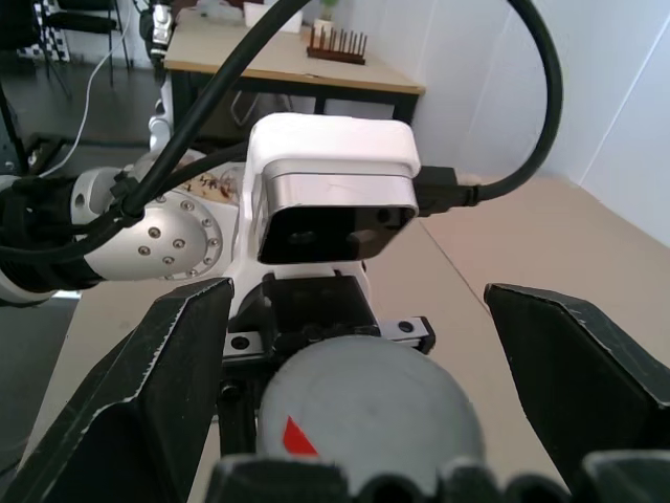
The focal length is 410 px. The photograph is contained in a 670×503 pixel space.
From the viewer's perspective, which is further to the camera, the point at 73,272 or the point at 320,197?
the point at 73,272

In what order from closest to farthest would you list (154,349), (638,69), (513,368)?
(154,349) < (513,368) < (638,69)

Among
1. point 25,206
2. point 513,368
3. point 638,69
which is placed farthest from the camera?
point 638,69

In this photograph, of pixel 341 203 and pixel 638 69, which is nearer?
pixel 341 203

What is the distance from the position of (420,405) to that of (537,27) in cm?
12.6

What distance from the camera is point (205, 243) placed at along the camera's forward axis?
8.69 inches

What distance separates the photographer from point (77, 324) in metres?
0.345

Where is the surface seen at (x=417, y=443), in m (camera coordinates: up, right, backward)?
(-0.040, 0.018, -0.087)

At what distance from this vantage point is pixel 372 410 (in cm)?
8.9

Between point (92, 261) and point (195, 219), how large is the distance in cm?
5.9

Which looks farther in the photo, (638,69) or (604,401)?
(638,69)

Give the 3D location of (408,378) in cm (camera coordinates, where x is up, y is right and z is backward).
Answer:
(-3.0, 1.8, -9.8)

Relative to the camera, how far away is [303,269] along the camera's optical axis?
0.495 feet

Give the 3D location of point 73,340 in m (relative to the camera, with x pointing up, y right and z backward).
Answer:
(-0.071, -0.209, -0.332)

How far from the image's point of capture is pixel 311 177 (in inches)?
4.11

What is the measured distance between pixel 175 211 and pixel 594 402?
191mm

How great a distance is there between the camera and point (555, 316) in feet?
0.252

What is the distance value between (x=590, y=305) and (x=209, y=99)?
0.101 meters

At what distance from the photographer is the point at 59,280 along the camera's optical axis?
232 millimetres

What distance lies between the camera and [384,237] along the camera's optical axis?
0.415ft

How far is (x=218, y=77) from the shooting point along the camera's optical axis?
110 millimetres

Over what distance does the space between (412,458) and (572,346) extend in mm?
38

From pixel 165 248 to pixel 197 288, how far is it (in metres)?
0.140
